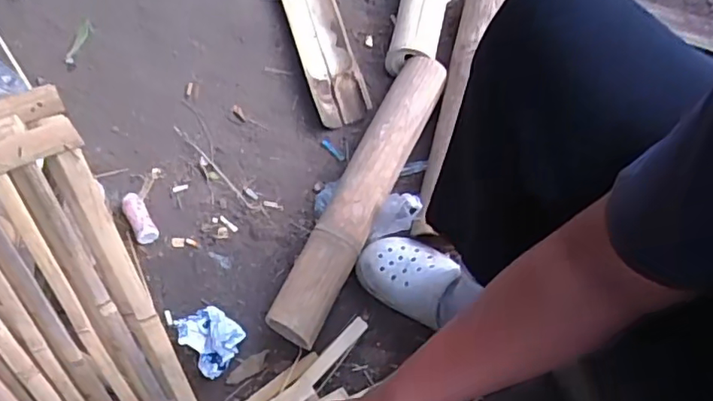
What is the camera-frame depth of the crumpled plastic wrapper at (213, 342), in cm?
88.6
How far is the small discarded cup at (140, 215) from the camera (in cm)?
98.5
